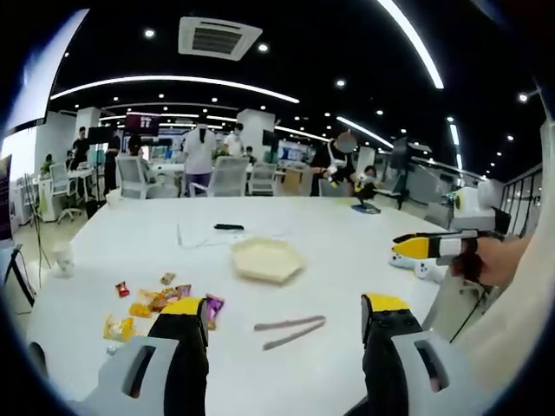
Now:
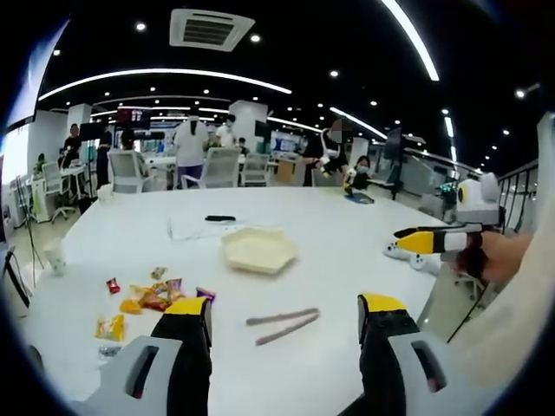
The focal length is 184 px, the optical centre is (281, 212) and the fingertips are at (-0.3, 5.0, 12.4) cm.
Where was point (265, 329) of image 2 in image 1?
[272, 335]
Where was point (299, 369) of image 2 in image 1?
[304, 373]
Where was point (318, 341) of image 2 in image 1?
[323, 347]
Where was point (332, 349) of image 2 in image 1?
[336, 355]
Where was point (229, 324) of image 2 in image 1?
[237, 329]
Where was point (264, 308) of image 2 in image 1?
[272, 314]
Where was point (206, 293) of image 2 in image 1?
[215, 299]
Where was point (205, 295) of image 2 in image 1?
[213, 301]
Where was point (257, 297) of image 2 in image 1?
[265, 304]
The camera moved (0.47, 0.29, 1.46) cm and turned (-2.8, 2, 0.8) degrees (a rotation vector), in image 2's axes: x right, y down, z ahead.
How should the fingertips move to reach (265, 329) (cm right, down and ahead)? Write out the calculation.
Match in image 1: (272, 335)
Lens distortion: too large to triangulate
Estimated depth ≈ 27.8 cm
Right of the camera ≈ -2.8 cm
Down from the camera ≈ 20.8 cm
From the fingertips = (right, down, depth) - fingertips = (-2.8, 20.8, 27.8) - (-0.3, 5.0, 12.4) = (-2.5, 15.8, 15.4) cm
Between the fingers? no
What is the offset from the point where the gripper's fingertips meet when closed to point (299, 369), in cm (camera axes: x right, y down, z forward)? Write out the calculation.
Match in image 1: (304, 373)
Lens distortion: too large to triangulate
Estimated depth ≈ 20.5 cm
Right of the camera ≈ 2.8 cm
Down from the camera ≈ 24.2 cm
From the fingertips = (right, down, depth) - fingertips = (2.8, 24.2, 20.5) - (-0.3, 5.0, 12.4) = (3.1, 19.2, 8.1) cm
Between the fingers? no
